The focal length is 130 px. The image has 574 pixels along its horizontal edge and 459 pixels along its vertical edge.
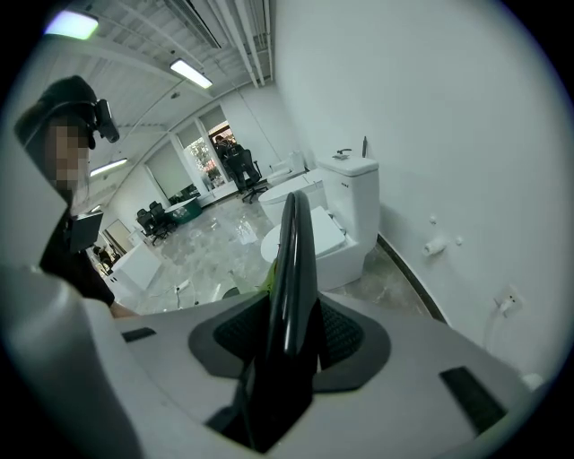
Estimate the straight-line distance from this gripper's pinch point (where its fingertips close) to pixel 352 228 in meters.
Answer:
0.538

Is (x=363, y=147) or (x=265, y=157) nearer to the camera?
(x=363, y=147)

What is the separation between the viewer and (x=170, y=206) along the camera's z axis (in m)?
4.333

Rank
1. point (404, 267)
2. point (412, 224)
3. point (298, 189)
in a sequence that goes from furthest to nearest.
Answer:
point (298, 189)
point (404, 267)
point (412, 224)

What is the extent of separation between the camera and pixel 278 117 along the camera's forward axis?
3162 millimetres

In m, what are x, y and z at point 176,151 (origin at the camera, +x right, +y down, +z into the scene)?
(-3.756, -2.530, 3.382)

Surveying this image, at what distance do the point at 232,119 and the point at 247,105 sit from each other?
59.4cm

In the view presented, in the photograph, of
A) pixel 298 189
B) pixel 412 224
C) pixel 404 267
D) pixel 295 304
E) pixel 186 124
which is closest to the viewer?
pixel 295 304

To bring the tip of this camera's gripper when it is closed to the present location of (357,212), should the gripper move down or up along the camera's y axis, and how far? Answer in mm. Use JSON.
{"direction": "up", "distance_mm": 110}

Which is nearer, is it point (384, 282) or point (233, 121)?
point (384, 282)

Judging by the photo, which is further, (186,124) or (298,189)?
(186,124)

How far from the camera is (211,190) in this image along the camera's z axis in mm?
4199

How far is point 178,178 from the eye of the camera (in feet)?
12.780

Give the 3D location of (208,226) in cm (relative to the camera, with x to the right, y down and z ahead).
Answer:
(-178.0, -0.6, 274.4)

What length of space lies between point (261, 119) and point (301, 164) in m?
2.444

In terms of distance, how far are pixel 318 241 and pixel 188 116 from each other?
205.86 inches

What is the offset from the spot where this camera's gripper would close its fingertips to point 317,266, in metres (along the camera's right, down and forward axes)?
(0.148, 0.140, 0.520)

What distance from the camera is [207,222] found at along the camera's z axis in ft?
9.759

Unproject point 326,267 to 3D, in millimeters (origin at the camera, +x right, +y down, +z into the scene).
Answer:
(191, 205, 646)

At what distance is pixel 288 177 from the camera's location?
2.209m

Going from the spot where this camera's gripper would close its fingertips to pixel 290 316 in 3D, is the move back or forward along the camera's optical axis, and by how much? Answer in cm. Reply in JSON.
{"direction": "back", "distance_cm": 1.9}

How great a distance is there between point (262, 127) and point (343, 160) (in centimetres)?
388.8

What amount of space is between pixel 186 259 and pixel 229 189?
9.421ft

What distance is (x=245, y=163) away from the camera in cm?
247.5

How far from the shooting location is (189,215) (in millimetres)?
3790

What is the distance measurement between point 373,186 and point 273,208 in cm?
92.8

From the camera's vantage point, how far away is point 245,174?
8.687 feet
